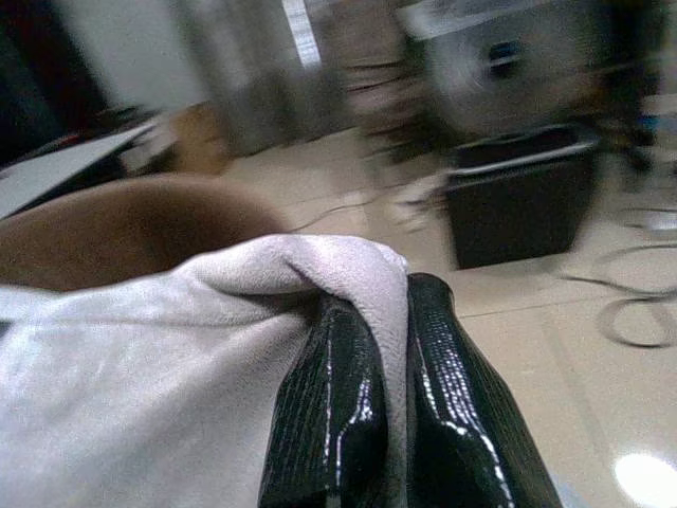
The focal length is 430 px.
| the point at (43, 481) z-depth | 10 cm |
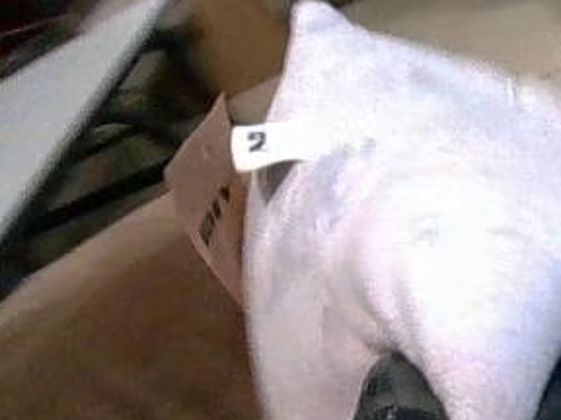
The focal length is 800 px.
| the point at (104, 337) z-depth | 57 cm |
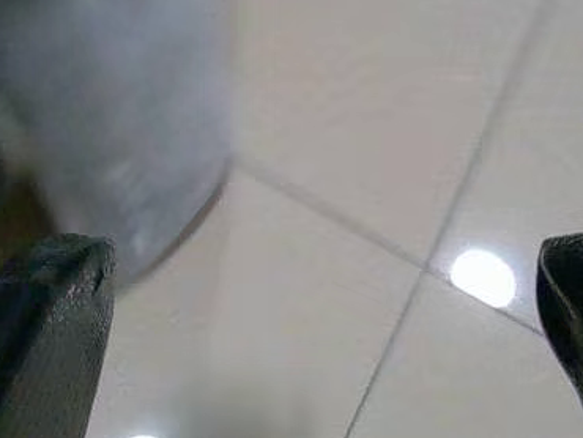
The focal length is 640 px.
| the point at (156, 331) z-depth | 63 cm |
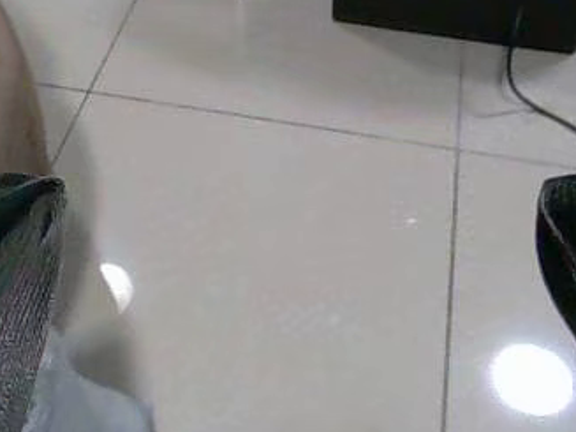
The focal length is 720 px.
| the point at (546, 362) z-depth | 80 cm |
